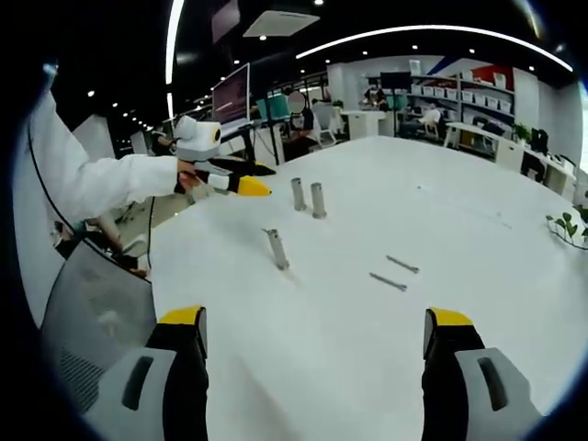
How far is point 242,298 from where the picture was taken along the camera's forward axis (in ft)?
0.772

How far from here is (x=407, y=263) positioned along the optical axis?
9.52 inches

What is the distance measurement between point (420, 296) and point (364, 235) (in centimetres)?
13.8

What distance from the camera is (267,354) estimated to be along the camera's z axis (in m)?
0.169

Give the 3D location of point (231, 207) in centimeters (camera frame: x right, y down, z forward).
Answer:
(-19.2, -4.5, 46.7)

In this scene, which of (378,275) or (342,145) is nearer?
(378,275)

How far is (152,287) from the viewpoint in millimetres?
260

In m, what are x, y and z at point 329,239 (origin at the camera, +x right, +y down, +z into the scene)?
(0.037, 0.024, 0.313)

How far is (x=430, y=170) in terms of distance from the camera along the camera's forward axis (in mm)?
506

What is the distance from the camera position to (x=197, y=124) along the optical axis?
245 millimetres

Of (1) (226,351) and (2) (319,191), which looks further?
(2) (319,191)

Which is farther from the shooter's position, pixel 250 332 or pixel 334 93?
pixel 334 93

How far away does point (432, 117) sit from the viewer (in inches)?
121.73

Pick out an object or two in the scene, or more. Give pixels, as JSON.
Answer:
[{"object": "mesh chair", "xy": [93, 312]}]

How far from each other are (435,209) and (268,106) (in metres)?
1.831

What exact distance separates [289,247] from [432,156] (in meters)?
0.688

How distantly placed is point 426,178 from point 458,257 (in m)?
0.309

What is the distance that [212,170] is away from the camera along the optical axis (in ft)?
0.870
